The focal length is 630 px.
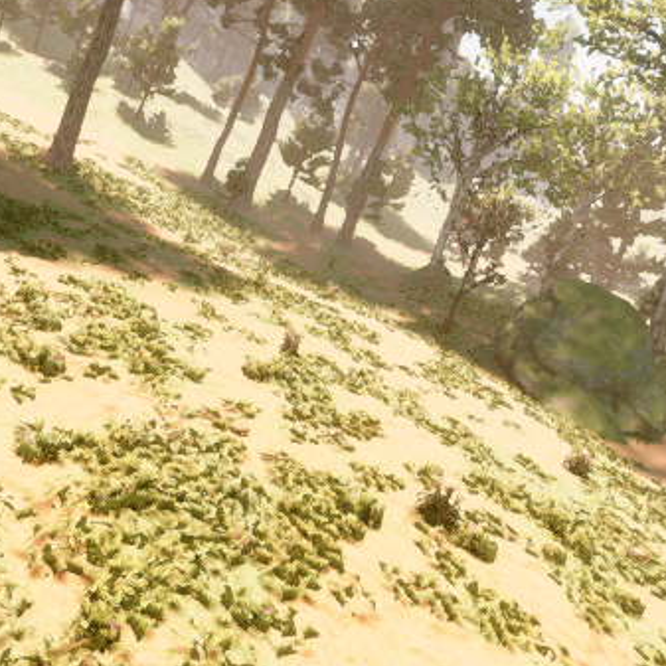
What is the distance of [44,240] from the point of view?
17.0 m

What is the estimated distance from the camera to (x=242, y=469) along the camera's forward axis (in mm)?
10631

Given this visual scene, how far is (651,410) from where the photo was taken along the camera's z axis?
26.8m

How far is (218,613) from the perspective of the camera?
7.51 m

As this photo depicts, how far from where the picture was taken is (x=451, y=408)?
19154 mm

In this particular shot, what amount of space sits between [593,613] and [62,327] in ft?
34.8

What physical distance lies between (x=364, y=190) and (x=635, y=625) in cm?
3327

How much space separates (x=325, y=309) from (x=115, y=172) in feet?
50.0

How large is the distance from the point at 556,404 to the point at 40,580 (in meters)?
22.4

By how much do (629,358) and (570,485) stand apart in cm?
1195

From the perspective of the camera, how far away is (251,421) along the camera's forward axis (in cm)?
1242

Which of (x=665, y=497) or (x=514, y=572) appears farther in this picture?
(x=665, y=497)

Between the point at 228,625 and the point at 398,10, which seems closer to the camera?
the point at 228,625

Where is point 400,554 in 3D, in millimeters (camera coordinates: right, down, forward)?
(922, 3280, 10521)

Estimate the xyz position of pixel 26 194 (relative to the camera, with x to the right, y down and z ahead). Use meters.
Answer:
(-11.79, -5.28, 22.41)

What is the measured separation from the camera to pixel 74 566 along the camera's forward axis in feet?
22.9

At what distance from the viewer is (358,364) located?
1927 centimetres

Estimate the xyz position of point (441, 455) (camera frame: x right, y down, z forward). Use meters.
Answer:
(2.30, 2.62, 15.28)

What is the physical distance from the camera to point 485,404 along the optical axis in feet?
69.2

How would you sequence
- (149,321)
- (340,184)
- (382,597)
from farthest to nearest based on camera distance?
(340,184)
(149,321)
(382,597)

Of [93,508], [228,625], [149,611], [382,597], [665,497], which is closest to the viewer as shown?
[149,611]

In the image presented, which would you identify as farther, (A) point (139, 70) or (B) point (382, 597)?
(A) point (139, 70)

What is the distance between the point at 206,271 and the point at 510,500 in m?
12.4
